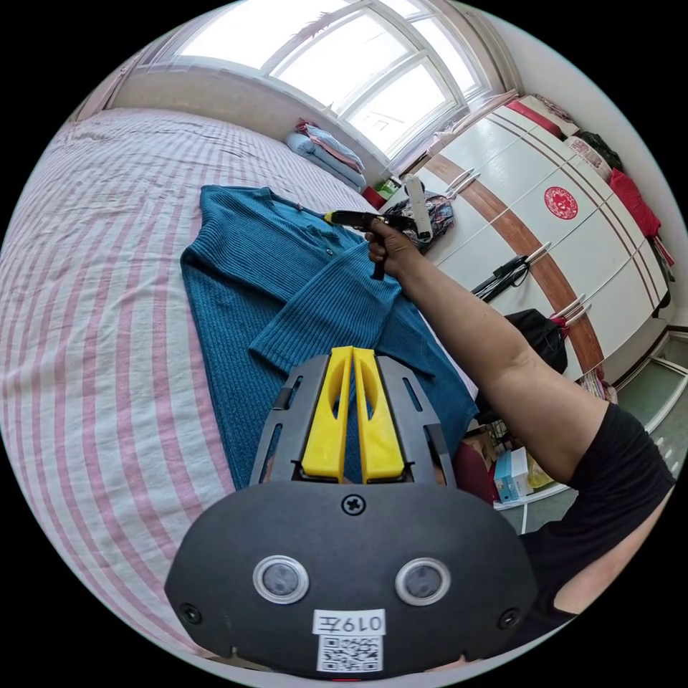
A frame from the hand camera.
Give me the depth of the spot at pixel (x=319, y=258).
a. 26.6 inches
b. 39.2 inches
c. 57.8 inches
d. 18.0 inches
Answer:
d.
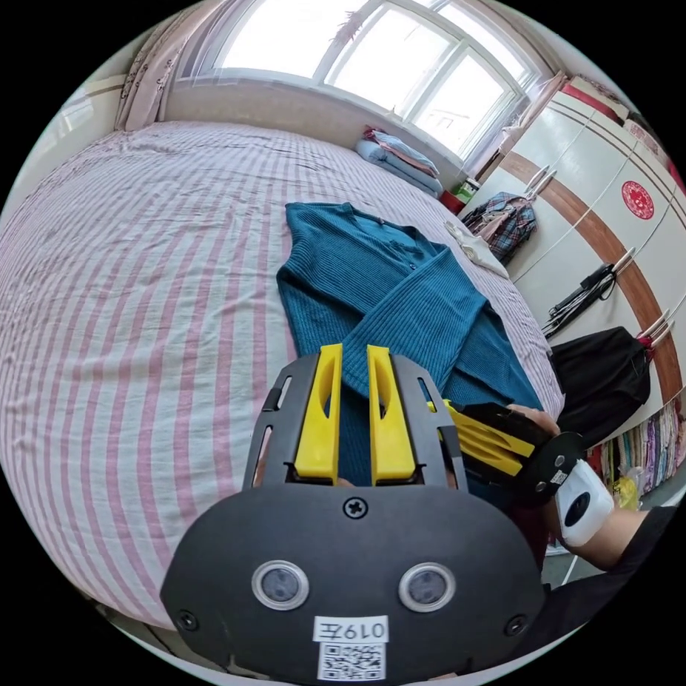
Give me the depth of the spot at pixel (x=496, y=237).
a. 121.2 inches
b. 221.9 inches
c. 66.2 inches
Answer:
c.
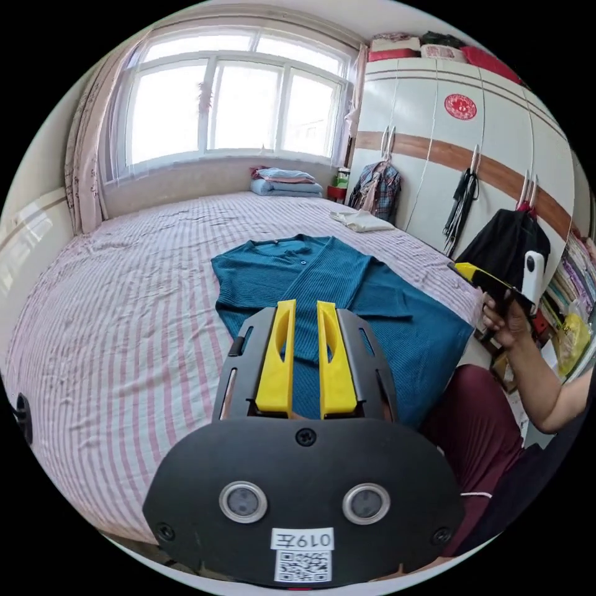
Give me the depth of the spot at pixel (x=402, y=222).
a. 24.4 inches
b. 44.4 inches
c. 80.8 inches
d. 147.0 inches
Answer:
c.
